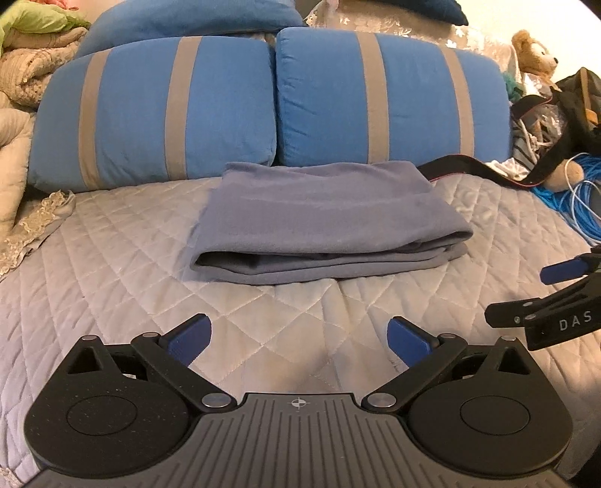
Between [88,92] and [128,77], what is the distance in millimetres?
100

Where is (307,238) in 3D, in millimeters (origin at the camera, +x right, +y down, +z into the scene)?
(9, -14, 262)

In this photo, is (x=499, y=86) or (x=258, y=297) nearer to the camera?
(x=258, y=297)

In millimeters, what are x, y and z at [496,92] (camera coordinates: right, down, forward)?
(493, -397, 471)

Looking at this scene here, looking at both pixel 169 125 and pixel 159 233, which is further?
pixel 169 125

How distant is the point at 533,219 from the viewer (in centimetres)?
38.4

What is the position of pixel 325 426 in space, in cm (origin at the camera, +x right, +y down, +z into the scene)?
(0.6, 3.8, 5.2)

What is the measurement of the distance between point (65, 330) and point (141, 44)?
1.895ft

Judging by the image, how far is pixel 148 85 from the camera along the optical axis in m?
0.421

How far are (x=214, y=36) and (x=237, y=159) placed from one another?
297 millimetres

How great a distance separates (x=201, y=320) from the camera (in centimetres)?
11.8

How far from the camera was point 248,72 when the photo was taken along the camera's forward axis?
1.534ft

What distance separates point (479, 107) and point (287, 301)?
2.034ft

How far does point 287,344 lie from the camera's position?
214 millimetres

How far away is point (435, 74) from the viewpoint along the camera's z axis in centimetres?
46.2

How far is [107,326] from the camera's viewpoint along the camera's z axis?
22.1cm

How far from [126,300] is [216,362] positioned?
0.134 m

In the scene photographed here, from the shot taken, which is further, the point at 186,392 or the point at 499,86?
the point at 499,86

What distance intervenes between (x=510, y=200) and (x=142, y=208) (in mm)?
702

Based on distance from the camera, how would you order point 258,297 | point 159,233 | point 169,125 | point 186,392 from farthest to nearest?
point 169,125 > point 159,233 > point 258,297 > point 186,392

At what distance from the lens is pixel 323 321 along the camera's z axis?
23.3cm

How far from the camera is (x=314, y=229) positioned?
0.272m

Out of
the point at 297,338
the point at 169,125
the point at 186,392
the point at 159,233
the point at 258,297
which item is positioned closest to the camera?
the point at 186,392
